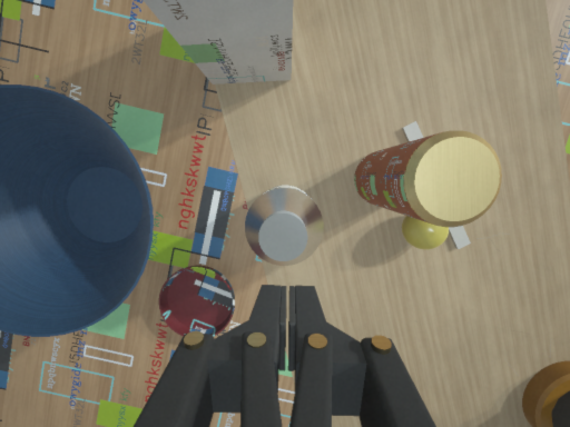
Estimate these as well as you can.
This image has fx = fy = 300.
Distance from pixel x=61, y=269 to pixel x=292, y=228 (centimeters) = 22.7 centimetres
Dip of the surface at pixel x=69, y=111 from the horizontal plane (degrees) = 64 deg
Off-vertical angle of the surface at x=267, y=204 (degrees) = 34 deg
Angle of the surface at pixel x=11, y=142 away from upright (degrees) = 30 deg
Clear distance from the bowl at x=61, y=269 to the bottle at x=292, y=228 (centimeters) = 6.3 centimetres
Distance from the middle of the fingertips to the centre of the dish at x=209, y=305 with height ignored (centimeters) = 12.2 centimetres
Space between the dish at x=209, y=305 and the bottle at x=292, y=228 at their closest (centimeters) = 5.8 centimetres
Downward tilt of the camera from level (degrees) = 83 deg
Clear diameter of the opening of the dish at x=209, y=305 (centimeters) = 7.2 centimetres
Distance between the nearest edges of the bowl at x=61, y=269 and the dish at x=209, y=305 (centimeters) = 4.1 centimetres
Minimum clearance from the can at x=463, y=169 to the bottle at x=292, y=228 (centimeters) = 4.4 centimetres
